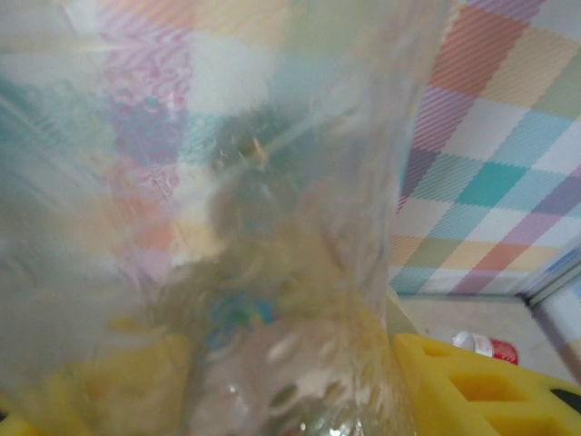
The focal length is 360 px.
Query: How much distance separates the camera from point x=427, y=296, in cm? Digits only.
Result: 79
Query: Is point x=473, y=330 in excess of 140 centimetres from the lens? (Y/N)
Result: N
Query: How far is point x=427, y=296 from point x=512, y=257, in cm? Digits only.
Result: 20
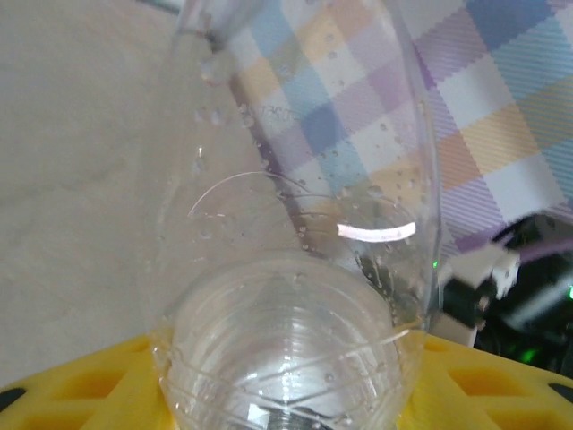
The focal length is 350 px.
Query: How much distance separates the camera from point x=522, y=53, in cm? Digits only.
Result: 53
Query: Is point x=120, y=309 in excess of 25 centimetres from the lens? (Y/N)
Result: Y
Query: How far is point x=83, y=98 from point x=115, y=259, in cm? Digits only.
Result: 22
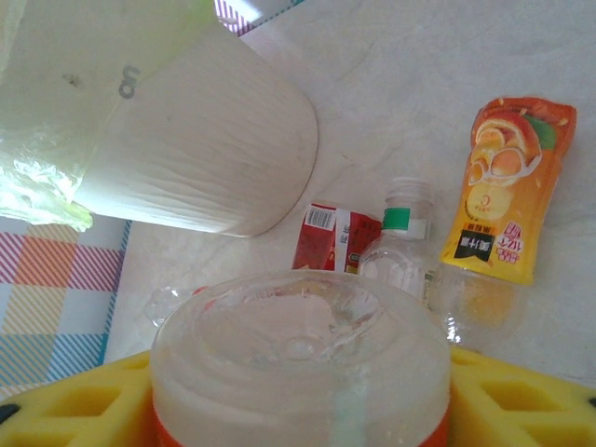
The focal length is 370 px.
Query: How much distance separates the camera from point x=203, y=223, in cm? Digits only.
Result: 42
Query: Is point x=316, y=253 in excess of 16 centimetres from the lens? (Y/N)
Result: Y
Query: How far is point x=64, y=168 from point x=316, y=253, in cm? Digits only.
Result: 21
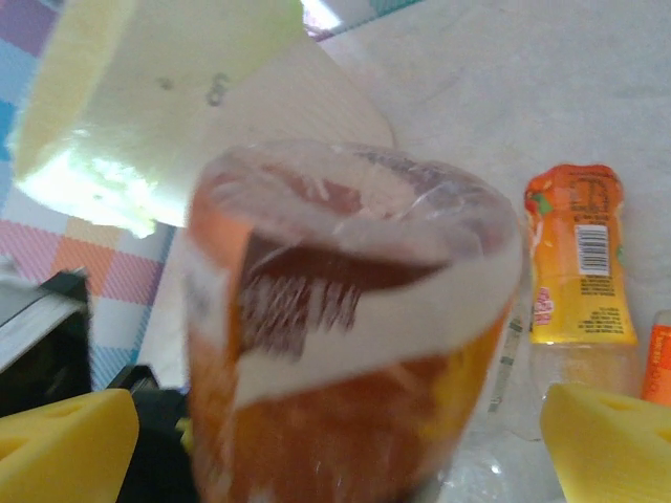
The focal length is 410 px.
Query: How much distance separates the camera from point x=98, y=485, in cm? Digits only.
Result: 8
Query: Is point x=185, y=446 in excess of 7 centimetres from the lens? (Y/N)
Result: Y
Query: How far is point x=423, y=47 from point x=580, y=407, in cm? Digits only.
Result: 50
